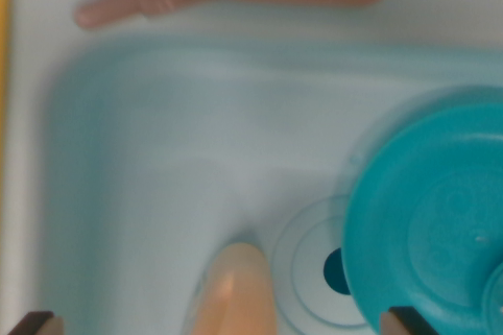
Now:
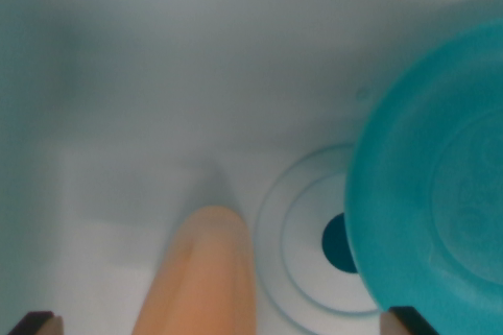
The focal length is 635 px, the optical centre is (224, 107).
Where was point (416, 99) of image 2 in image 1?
[397, 163]
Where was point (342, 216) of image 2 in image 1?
[339, 250]
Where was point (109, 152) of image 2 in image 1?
[160, 199]
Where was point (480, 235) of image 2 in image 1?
[444, 267]
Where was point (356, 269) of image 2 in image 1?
[349, 291]
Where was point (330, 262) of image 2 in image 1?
[329, 286]
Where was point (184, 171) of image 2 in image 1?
[217, 214]
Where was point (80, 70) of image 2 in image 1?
[140, 136]
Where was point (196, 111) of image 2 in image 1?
[228, 168]
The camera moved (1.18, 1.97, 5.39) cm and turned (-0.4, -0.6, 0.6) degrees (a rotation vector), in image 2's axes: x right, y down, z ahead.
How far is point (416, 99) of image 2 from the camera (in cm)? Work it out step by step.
Match in image 1: (397, 163)
Lens distortion: small
With the camera's turn undone = (397, 163) rotated by (0.4, 0.6, -0.6) degrees = (405, 157)
Shift in y = 157 − 99 = 58 px
Pixels from centre = 157 − 107 = 50 px
Depth = (focal length × move down − pixels from centre × move ahead) ÷ shift = (635 × 1.97 − 50 × 5.39) ÷ 58 = (1250.95 − 269.5) ÷ 58 = 981.45 ÷ 58 = 16.9 cm
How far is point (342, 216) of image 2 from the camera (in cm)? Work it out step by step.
Match in image 1: (339, 250)
Lens distortion: small
With the camera's turn undone = (339, 250) rotated by (0.4, 0.6, -0.6) degrees = (347, 244)
Shift in y = 244 − 216 = 28 px
Pixels from centre = 244 − 107 = 137 px
Depth = (focal length × move down − pixels from centre × move ahead) ÷ shift = (635 × 1.97 − 137 × 5.39) ÷ 28 = (1250.95 − 738.43) ÷ 28 = 512.52 ÷ 28 = 18.3 cm
